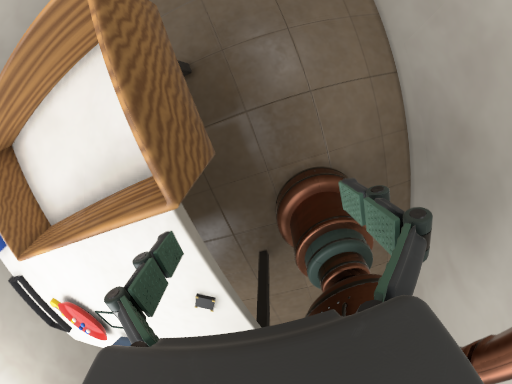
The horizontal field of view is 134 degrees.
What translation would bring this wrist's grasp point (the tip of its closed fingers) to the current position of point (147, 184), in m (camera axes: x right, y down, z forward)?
(-0.204, -0.037, 0.207)

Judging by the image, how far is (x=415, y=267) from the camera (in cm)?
6.7

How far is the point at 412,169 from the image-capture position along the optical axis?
1171mm

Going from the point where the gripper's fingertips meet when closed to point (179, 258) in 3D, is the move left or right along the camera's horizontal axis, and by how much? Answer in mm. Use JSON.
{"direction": "left", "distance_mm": 63}

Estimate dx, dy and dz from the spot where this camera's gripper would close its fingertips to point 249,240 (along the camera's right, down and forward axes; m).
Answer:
(-0.045, 0.310, 1.306)

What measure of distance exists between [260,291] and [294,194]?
594 mm

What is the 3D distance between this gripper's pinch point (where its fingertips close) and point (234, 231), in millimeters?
1307

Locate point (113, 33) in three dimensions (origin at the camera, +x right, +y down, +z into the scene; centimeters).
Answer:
(-16.5, -18.3, 16.7)

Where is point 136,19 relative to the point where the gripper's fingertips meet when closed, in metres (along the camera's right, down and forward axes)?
(-0.178, -0.279, 0.050)

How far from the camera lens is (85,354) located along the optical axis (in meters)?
1.765

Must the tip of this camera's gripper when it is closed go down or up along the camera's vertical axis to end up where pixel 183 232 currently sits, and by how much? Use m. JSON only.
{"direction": "down", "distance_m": 0.075}

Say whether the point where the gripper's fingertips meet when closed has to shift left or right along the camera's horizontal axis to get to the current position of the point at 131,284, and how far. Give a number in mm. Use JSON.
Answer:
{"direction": "left", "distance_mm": 73}

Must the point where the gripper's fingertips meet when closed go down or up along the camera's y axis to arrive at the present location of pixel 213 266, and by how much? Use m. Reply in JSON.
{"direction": "down", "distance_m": 0.184}

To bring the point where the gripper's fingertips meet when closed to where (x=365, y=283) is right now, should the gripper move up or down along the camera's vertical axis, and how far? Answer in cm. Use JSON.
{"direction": "down", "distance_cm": 23.8}

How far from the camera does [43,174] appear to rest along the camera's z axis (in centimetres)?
44.4

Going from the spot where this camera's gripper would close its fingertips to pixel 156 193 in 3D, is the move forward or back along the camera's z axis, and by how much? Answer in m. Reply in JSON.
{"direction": "forward", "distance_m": 0.121}

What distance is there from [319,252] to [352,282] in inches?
10.01

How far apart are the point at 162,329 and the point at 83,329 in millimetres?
699

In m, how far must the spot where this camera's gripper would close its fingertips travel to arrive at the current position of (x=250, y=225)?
1.266

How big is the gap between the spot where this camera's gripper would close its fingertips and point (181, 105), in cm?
25.8
